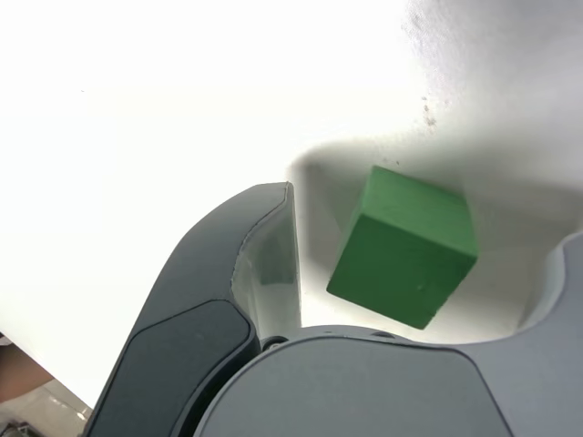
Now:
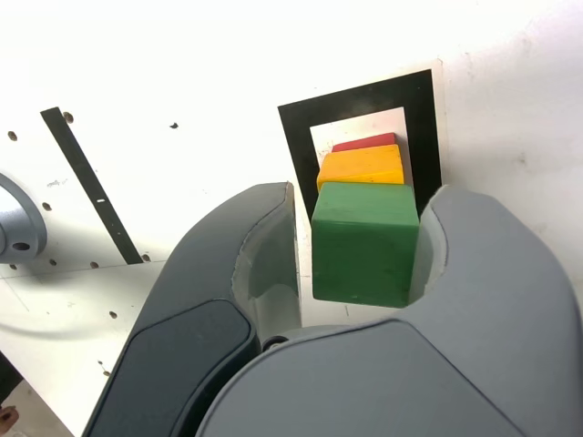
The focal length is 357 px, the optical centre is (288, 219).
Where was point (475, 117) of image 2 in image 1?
out of view
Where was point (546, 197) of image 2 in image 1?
out of view
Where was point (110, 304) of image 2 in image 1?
out of view
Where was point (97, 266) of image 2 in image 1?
out of view
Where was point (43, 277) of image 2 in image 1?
out of view
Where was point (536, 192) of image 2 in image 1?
out of view
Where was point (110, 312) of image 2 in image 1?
out of view
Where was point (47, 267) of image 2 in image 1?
out of view
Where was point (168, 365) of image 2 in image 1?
on the gripper
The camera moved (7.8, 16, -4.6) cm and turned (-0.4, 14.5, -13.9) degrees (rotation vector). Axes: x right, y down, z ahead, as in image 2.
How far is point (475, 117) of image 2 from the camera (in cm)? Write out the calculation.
In image 1: out of view, so can't triangulate
Estimated depth ≈ 21.6 cm
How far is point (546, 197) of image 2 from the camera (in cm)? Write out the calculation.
In image 1: out of view, so can't triangulate
Estimated depth ≈ 23.0 cm
